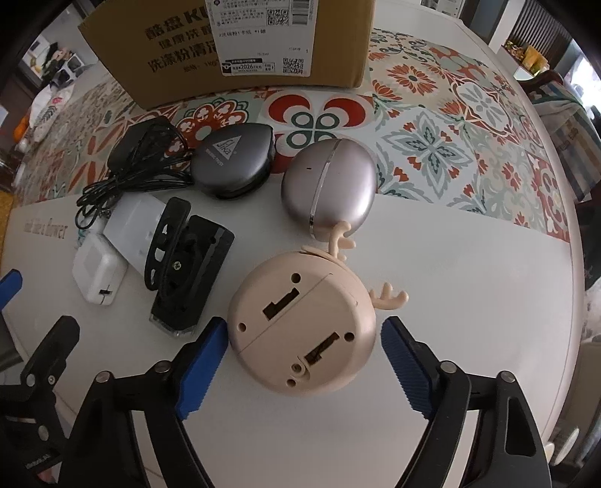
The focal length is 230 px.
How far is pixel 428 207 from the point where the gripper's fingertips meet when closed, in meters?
0.108

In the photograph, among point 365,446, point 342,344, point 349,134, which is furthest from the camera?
point 349,134

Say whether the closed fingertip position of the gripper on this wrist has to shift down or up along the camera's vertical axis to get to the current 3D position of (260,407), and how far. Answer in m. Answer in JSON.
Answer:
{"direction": "down", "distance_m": 0.055}

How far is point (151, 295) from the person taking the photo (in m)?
0.136

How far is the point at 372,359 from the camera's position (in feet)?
0.399

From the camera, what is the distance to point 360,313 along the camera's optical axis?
0.299 ft

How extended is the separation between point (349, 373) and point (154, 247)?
0.106 m

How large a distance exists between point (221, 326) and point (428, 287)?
4.68 inches

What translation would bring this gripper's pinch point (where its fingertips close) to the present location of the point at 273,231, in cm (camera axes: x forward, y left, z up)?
(0.9, 1.9, 5.3)

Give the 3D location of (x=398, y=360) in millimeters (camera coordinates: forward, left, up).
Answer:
(89, -42, -45)

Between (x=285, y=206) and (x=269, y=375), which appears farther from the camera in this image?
(x=285, y=206)

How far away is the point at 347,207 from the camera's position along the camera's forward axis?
111 millimetres

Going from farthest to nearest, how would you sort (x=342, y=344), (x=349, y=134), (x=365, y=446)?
(x=349, y=134) > (x=365, y=446) > (x=342, y=344)

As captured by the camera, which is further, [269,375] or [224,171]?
[224,171]

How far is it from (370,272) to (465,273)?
6.8 centimetres

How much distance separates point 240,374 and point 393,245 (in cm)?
12.1

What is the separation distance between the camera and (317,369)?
91 millimetres

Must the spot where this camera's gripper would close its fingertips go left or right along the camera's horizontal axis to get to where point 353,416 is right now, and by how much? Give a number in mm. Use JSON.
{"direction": "right", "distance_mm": 29}

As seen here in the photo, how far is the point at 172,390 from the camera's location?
60 mm

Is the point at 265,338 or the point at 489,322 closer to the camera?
the point at 265,338

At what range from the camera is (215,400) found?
12.1 centimetres

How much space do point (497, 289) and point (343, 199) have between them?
13.0 cm

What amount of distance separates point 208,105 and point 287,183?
0.136 metres

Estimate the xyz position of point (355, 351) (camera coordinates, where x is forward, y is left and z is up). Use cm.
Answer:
(9.0, -2.1, -3.9)

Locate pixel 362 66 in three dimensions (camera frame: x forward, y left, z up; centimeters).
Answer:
(12.8, -4.5, 14.8)

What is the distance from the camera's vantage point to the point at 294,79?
0.148m

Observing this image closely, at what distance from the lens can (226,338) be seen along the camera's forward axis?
0.346ft
